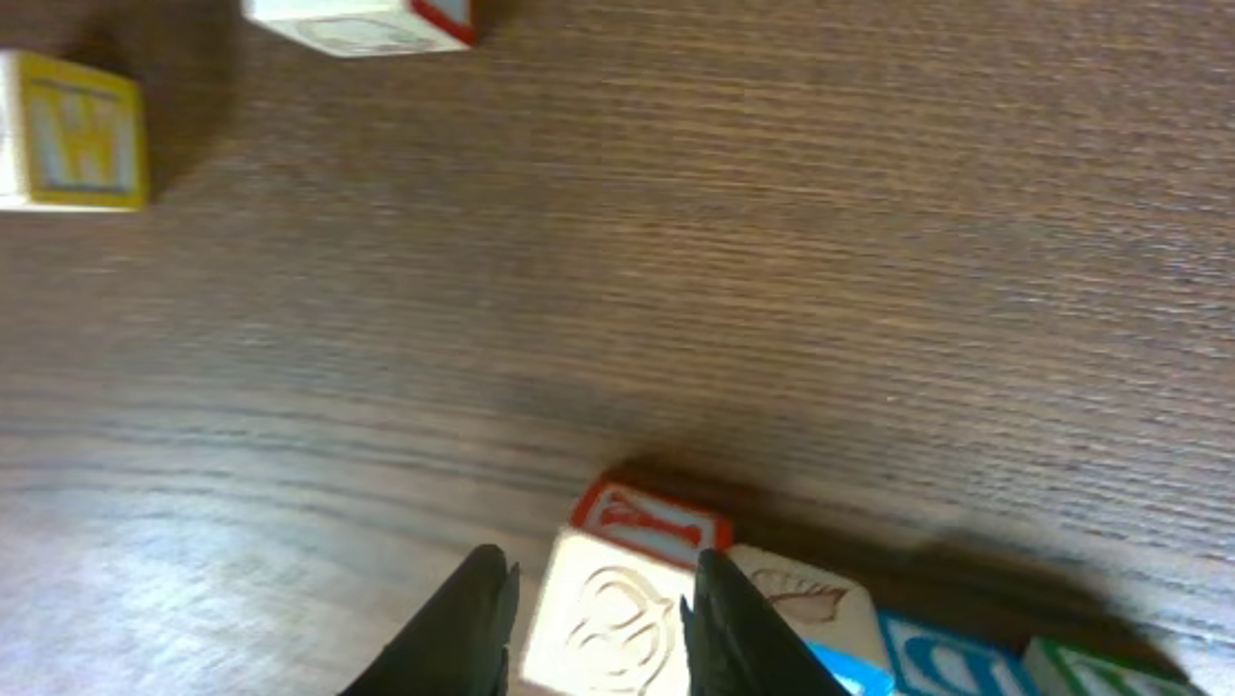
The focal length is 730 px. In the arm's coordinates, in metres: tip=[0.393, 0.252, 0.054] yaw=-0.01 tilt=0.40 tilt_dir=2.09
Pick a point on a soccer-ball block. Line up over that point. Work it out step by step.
Soccer-ball block: pixel (18, 139)
Where the gripper would land: (654, 463)
Error right in the picture ≈ -0.123 m
Error up in the picture ≈ 0.066 m
Picture right, in the arm's axes = (cos(yaw), sin(yaw)) = (cos(-0.01), sin(-0.01)) = (1.000, -0.010)
Picture up, in the arm's axes = (-sin(yaw), cos(yaw)) = (0.010, 1.000)
Move = error right × picture right + error up × picture up = -0.123 × (1.000, -0.010) + 0.066 × (0.010, 1.000) = (-0.122, 0.067) m
Target = tip + move = (0.393, 0.252) + (-0.122, 0.067) = (0.271, 0.319) m
Length of the move = √((-0.122)² + 0.067²) = 0.139 m
Lined up to begin with (within 0.02 m)? 0.139 ≥ 0.02, so no
